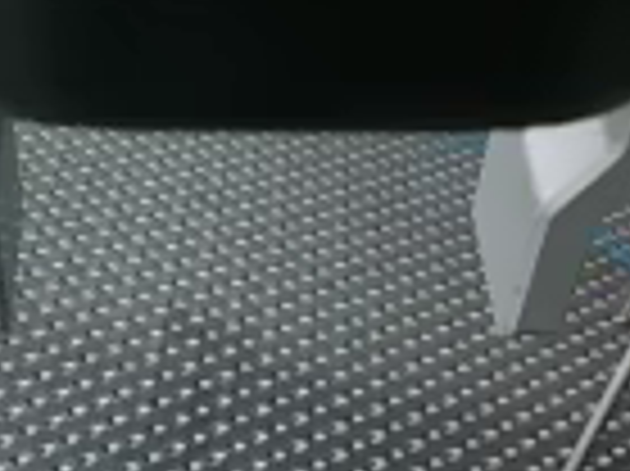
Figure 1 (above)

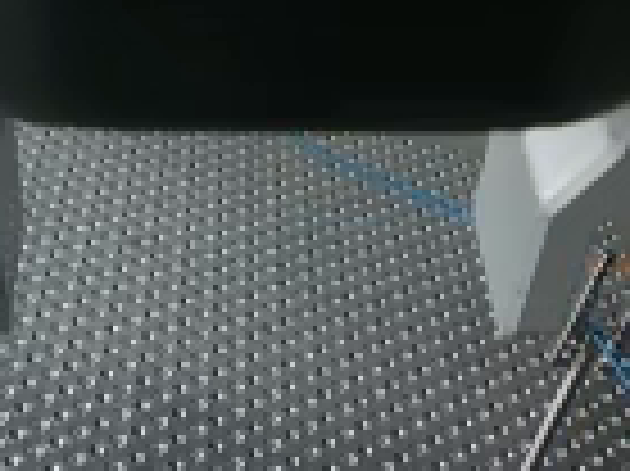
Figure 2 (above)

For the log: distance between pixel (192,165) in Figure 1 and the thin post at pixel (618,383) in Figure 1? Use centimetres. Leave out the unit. 31.0
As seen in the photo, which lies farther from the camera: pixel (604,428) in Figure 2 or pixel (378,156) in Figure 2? pixel (378,156) in Figure 2
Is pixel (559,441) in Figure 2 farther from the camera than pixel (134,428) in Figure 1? yes
